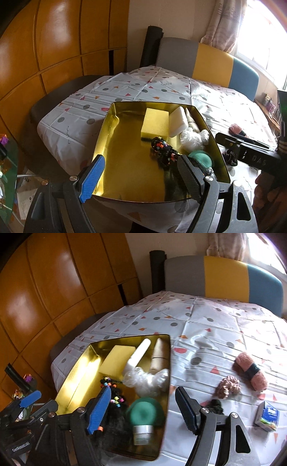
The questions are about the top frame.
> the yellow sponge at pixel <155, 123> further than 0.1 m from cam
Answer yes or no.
yes
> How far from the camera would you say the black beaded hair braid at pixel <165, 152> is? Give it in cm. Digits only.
22.6
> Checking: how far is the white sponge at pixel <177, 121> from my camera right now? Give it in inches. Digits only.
10.7
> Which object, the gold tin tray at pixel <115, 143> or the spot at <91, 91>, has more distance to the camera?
spot at <91, 91>
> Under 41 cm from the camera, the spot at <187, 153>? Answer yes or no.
yes
